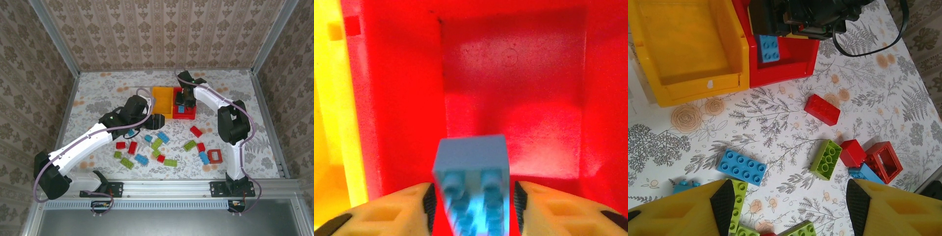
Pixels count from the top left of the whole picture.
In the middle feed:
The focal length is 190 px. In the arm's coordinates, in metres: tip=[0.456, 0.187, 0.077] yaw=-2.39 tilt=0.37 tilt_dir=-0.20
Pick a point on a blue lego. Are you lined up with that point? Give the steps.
Blue lego: at (471, 157)
Going straight down, the gripper lands at: (474, 190)
Error right in the image ≈ -0.002 m
Error up in the image ≈ 0.015 m
Image right, in the arm's axes = (cos(yaw), sin(yaw)) = (cos(-2.39), sin(-2.39)) = (-0.731, -0.683)
Image up, in the arm's axes = (-sin(yaw), cos(yaw)) = (0.683, -0.731)
Move = error right × image right + error up × image up = -0.002 × (-0.731, -0.683) + 0.015 × (0.683, -0.731) = (0.012, -0.010) m
Target = tip + move = (0.456, 0.187) + (0.012, -0.010) = (0.468, 0.177) m
Distance to move = √(0.012² + (-0.010)²) = 0.016 m
Lined up (within 0.02 m)? 0.016 < 0.02, so yes
